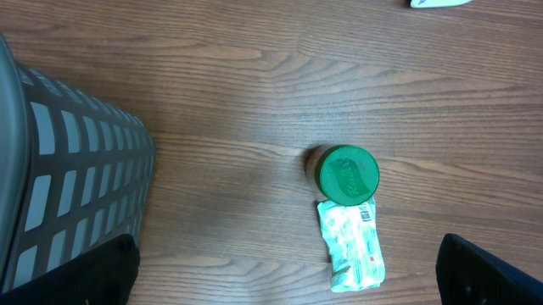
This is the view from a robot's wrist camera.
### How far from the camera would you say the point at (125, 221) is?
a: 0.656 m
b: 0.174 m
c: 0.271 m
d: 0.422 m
c

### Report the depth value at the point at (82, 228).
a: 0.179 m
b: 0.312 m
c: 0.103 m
a

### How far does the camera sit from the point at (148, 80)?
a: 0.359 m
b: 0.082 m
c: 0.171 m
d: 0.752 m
a

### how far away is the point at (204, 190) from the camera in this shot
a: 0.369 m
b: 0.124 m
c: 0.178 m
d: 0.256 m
a

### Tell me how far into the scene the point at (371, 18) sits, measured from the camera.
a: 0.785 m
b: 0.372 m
b

